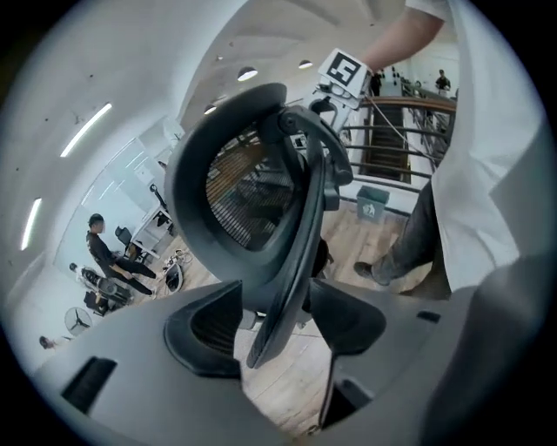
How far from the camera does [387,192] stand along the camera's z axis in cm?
94.1

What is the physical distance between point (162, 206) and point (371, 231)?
375.9 cm

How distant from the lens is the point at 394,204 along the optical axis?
1.044 metres

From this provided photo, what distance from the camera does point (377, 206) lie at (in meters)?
0.954

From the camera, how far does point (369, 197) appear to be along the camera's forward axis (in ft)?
3.623

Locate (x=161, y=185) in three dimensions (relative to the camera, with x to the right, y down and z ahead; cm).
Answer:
(-305.9, -90.5, 275.9)

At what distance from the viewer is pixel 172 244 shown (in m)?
2.486

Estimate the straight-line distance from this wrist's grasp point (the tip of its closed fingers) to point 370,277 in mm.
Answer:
1101

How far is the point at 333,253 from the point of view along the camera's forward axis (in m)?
1.123

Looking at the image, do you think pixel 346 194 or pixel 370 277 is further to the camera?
pixel 346 194

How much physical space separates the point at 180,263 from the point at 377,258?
2700 mm

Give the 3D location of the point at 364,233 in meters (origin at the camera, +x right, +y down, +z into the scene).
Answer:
(0.828, 0.131, 1.106)

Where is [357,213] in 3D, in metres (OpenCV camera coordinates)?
(0.814, -0.063, 1.206)

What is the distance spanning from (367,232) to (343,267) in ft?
1.399

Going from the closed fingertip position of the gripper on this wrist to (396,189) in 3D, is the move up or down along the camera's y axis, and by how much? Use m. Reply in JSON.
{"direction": "up", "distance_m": 0.345}

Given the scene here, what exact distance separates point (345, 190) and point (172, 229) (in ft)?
12.594

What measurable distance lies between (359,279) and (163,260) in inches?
134.92

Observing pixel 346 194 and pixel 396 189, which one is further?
pixel 346 194

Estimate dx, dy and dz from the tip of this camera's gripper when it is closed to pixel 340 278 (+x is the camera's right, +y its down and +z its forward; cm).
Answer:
(51.9, 42.8, 85.8)

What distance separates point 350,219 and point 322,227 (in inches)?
11.95

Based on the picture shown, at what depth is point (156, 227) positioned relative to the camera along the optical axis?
279.3 cm

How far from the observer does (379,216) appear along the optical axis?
101.2 centimetres

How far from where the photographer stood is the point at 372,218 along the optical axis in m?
1.088
